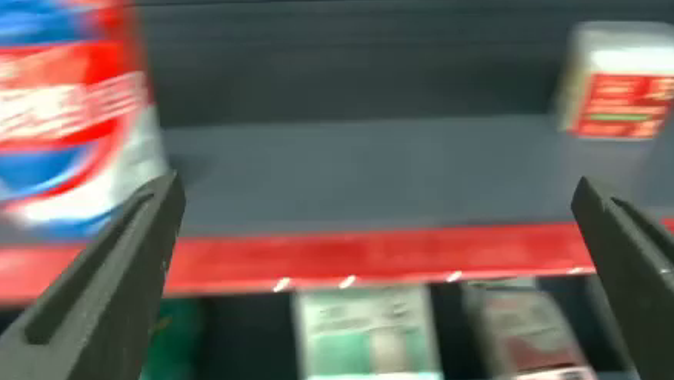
Depth of the tub at 622,76 from the viewer? [mm] No need to be exact.
Answer:
389
What's nearer the camera in this picture, the bag at 6,83 or pixel 210,200?
Answer:
bag at 6,83
Is pixel 180,79 at a shallower depth than pixel 45,71? (Y/N)
Answer:
N
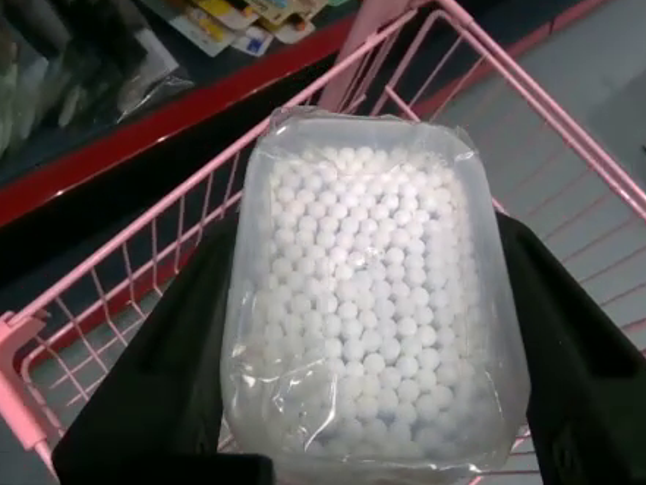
Depth of pixel 539,257 from the viewer? [mm] No need to be exact.
Answer:
105
What's nearer the camera in this picture, pixel 569,57 or pixel 129,49?
Answer:
pixel 129,49
Is pixel 44,178 at a shallower depth than pixel 533,22? (Y/N)
Answer:
Y
